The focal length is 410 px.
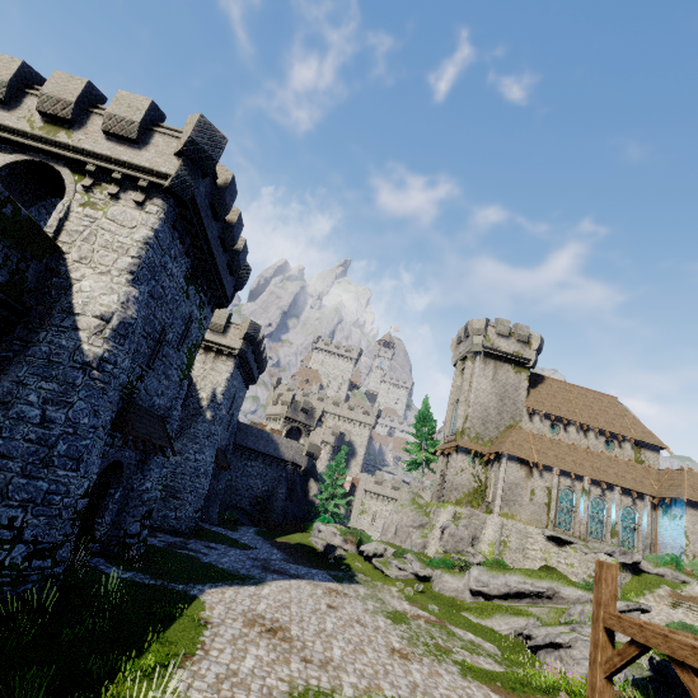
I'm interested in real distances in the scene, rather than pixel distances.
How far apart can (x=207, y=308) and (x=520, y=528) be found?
32.4m

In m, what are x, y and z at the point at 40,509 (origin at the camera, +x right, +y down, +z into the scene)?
(-8.86, 4.61, 11.10)

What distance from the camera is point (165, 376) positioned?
1933cm

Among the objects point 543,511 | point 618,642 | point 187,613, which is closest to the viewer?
point 187,613

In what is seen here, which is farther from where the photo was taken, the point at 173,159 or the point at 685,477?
the point at 685,477

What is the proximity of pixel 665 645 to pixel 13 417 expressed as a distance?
16.4 m

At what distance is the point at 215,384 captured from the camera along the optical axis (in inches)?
1291

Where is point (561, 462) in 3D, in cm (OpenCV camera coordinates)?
(2003, 1081, 3926)

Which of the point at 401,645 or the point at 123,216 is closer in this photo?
the point at 123,216

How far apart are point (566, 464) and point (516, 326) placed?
1519cm

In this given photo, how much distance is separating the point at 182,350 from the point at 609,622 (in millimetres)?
19272

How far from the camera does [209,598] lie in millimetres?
14988

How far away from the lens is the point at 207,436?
3128 cm

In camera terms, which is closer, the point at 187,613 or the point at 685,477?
the point at 187,613

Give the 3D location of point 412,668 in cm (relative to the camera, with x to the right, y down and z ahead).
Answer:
(220, 1112, 1393)

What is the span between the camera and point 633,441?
4352cm

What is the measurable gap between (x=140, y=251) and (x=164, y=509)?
70.7ft

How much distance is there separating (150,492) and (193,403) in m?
13.1

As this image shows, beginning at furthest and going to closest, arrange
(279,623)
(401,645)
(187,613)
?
(401,645), (279,623), (187,613)

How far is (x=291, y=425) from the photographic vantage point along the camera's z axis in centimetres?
5617

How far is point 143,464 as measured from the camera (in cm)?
1917

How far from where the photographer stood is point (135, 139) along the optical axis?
14939mm

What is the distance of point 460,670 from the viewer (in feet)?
50.0
